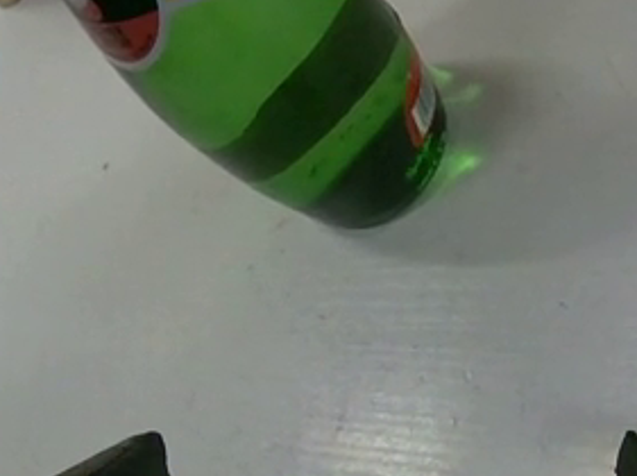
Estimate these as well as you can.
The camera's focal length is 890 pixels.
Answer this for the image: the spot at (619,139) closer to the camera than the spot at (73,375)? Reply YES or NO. YES
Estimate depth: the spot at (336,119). 24.7 centimetres
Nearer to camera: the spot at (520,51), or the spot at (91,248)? the spot at (520,51)
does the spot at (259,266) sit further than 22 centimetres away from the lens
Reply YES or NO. YES
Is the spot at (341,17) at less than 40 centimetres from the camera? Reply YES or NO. YES
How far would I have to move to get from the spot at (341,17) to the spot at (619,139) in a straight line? 8.8 centimetres
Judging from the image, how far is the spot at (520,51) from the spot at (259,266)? 11.3 centimetres
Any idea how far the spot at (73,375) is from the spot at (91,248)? 5.3 centimetres
